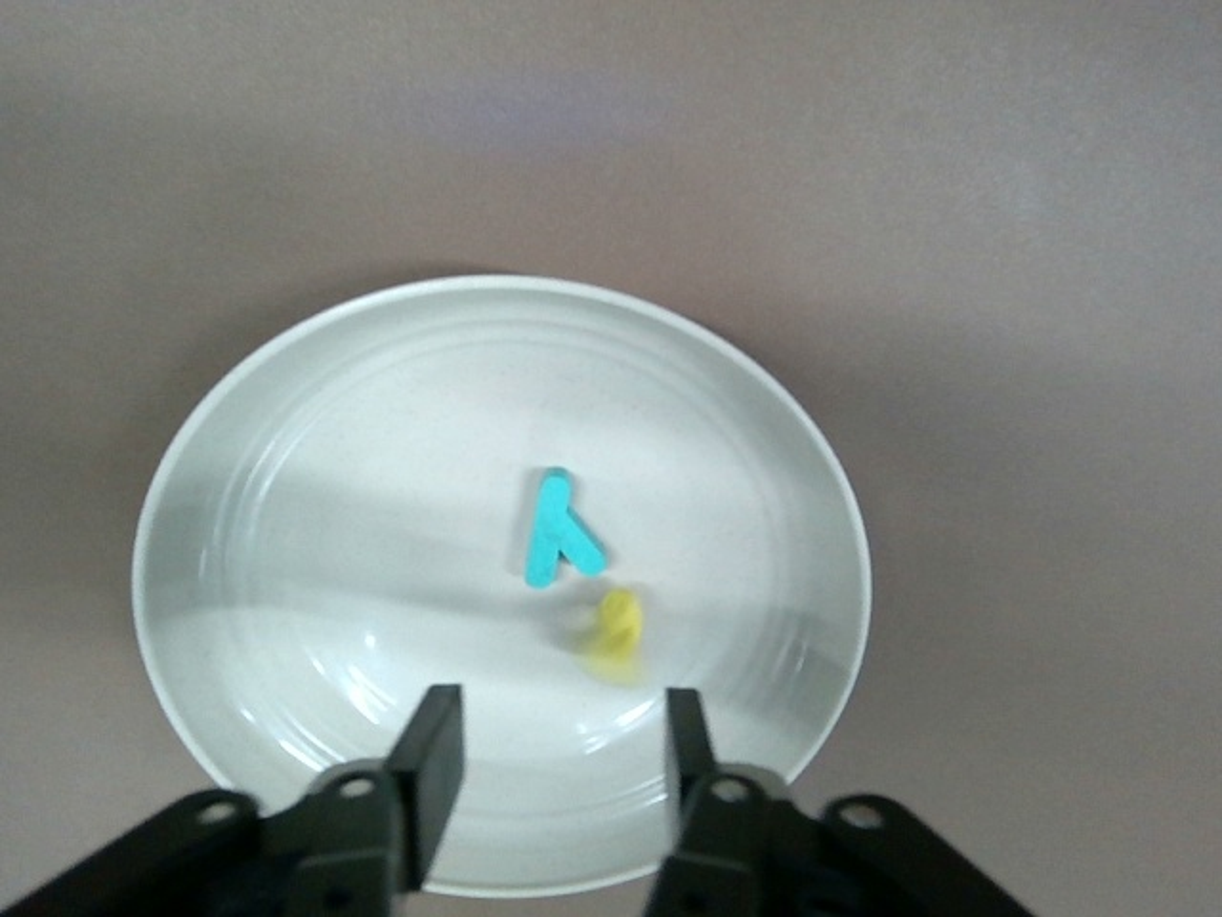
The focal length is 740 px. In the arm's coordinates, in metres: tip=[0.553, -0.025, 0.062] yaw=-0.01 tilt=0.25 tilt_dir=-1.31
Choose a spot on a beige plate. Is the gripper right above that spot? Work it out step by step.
Beige plate: pixel (287, 459)
Where the gripper would land: (563, 591)
Gap right in the image ≈ -0.071 m
Gap up in the image ≈ 0.046 m
Image right, in the arm's axes = (cos(yaw), sin(yaw)) = (cos(-0.01), sin(-0.01)) = (1.000, -0.010)
Image up, in the arm's axes = (-sin(yaw), cos(yaw)) = (0.010, 1.000)
Move = gap right · image right + gap up · image up = -0.071 · (1.000, -0.010) + 0.046 · (0.010, 1.000) = (-0.071, 0.047) m
Target = tip + move = (0.553, -0.025) + (-0.071, 0.047) = (0.482, 0.022) m
Length of the move = √((-0.071)² + 0.047²) = 0.085 m
Lined up (within 0.02 m)? 0.085 ≥ 0.02, so no
